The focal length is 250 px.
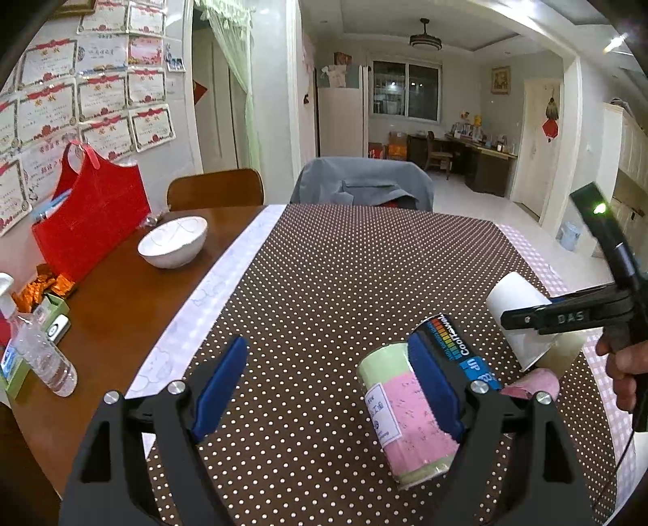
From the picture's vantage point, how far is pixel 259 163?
207.5cm

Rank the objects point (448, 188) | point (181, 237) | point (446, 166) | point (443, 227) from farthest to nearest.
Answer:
point (446, 166) > point (448, 188) > point (443, 227) > point (181, 237)

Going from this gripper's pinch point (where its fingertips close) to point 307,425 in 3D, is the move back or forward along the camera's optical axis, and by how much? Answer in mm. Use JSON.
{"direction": "forward", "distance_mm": 85}

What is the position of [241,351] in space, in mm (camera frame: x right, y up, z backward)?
(-40, -38, -108)

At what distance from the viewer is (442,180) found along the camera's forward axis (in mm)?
3535

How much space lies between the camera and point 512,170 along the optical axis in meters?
2.821

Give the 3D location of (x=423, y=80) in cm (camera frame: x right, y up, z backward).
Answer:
(184.4, 363.7, -342.7)

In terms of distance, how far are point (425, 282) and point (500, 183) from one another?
3.878 metres

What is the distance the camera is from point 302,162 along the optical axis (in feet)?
7.374

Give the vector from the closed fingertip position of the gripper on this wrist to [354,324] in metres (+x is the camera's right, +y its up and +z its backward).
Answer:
(0.037, -0.037, -0.200)

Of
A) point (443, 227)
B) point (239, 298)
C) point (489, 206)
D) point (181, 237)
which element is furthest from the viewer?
point (489, 206)

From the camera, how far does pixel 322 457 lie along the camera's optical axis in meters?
0.188

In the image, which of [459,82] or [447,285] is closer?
[447,285]

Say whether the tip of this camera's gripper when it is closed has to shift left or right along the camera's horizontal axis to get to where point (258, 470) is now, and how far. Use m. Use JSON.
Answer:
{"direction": "left", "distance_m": 0.064}

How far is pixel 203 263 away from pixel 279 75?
6.777 ft

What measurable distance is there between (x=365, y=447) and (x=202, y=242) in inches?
18.06

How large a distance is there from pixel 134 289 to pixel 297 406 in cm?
40.6

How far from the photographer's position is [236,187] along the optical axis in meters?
0.811

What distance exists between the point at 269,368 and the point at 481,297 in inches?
13.72

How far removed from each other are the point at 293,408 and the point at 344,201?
715mm

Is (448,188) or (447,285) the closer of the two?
(447,285)

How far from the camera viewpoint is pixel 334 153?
3437 mm

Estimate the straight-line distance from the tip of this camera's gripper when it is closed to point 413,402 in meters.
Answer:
0.111

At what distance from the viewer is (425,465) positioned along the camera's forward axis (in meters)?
0.133

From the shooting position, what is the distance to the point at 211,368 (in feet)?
0.281

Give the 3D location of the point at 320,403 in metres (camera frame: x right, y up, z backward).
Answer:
(-0.007, -0.140, -0.237)

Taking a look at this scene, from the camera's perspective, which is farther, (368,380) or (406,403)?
(368,380)
